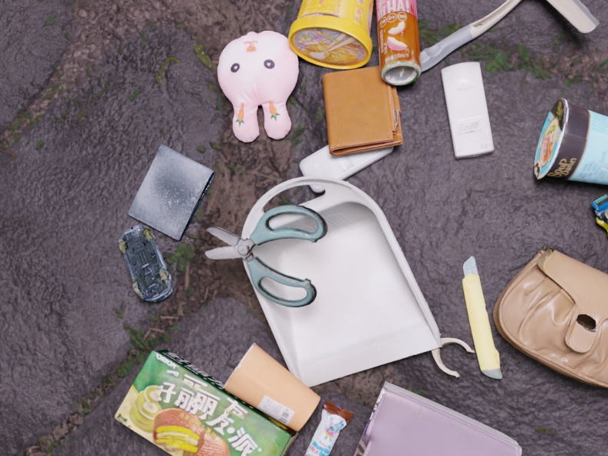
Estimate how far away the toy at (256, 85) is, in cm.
104.2
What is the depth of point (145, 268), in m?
1.038
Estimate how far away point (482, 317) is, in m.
0.979
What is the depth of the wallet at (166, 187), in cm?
106.7
